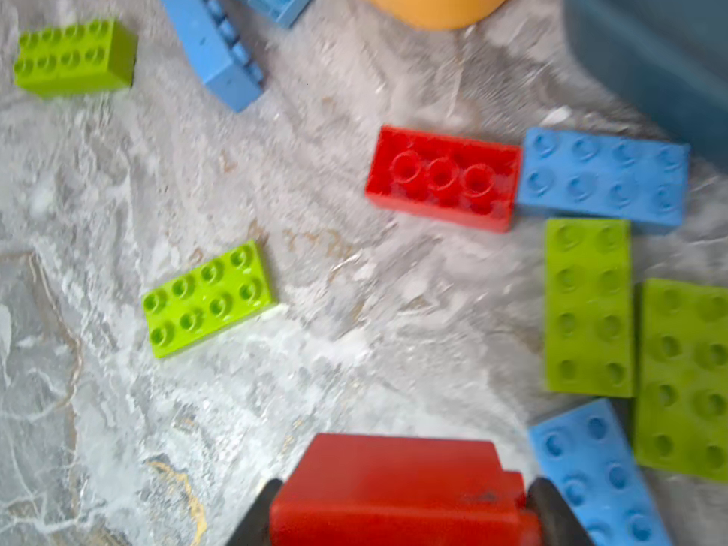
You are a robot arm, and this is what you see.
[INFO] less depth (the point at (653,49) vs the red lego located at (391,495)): The red lego located at (391,495)
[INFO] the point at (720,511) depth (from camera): 19 centimetres
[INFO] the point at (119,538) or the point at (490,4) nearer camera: The point at (490,4)
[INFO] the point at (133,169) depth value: 29 centimetres
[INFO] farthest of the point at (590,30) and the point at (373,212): The point at (373,212)
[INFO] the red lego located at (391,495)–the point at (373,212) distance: 17 centimetres
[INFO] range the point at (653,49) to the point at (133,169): 26 centimetres
